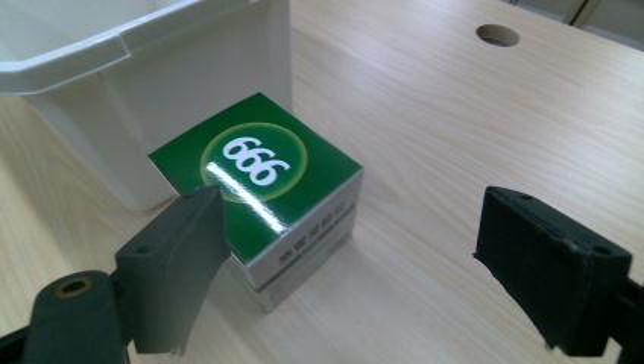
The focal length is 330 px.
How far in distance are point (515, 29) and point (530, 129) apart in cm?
17.1

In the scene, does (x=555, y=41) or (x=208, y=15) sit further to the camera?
(x=555, y=41)

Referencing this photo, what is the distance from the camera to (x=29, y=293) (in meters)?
0.20

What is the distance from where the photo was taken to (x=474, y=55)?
0.36 m

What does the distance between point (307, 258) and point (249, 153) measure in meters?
0.07

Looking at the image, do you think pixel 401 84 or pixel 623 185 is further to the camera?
pixel 401 84

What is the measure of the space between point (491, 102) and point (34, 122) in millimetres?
417

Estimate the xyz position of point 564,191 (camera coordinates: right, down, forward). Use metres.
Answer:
(0.187, 0.008, 0.252)

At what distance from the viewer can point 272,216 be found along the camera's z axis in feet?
0.49

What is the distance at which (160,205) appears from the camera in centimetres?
23.8

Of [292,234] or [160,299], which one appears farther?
[292,234]

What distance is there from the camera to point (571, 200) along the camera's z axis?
0.810 ft

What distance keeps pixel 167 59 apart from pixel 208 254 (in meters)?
0.13

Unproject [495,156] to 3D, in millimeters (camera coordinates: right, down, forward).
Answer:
(144, -20, 271)

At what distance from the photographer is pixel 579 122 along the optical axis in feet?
0.97

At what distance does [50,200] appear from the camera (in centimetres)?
24.2

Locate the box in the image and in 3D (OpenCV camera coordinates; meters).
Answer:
[258,188], at (-0.030, 0.003, 0.157)

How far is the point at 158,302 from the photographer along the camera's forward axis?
6.6 cm
